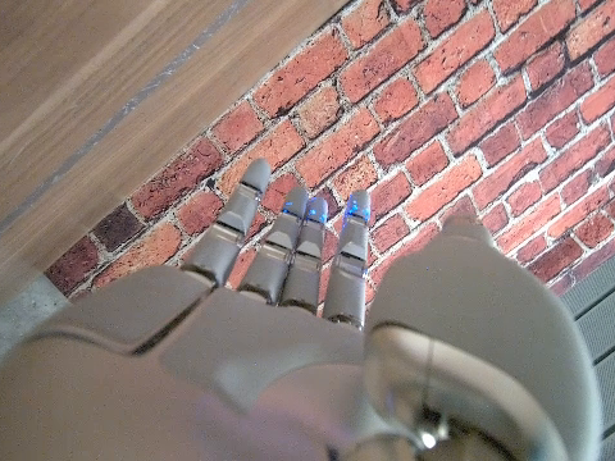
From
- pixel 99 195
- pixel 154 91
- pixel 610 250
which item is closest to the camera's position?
pixel 154 91

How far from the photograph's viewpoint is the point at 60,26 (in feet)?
0.563

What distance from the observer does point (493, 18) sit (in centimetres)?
53.7

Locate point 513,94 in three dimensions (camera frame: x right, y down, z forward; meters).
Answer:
(0.424, -0.259, 0.568)

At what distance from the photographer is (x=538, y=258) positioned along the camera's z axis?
68.0 centimetres

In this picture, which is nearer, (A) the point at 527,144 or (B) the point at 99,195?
(B) the point at 99,195

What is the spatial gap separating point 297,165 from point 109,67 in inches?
14.34

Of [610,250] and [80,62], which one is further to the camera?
[610,250]

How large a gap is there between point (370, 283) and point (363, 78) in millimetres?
390

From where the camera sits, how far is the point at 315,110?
1.795ft

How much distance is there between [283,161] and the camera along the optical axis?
1.850 feet

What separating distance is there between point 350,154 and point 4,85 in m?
0.474

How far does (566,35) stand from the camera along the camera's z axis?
0.552 m

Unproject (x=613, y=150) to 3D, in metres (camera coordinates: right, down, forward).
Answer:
(0.704, -0.170, 0.617)

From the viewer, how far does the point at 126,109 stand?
292mm

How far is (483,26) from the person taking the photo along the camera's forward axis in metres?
0.538

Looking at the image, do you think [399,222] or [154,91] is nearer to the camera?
[154,91]

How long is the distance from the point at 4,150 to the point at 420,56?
0.597 meters

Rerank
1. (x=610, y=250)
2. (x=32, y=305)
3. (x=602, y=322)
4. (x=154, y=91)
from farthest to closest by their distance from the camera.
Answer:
(x=602, y=322) → (x=610, y=250) → (x=32, y=305) → (x=154, y=91)

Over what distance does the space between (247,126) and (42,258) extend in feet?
1.302

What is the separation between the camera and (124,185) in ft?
1.583

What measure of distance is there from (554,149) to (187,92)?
733 mm

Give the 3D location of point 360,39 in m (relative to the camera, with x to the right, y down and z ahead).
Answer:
(0.099, -0.324, 0.528)
